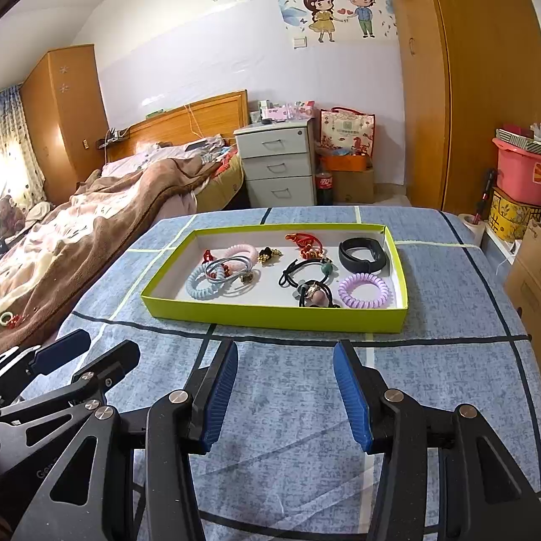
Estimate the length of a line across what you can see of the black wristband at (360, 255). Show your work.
True size ≈ 5.6 cm
Opposite edges: (339, 255), (386, 255)
Size in the image = 386 - 339 = 47 px
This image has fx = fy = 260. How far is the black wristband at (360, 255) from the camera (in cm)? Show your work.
Distance = focal length · true size / size in the image = 260 · 5.6 / 47 = 31.0 cm
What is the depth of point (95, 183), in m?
1.492
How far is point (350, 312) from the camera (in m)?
0.214
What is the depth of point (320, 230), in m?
0.337
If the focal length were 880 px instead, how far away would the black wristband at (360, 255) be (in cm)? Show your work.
Distance = focal length · true size / size in the image = 880 · 5.6 / 47 = 104.9 cm
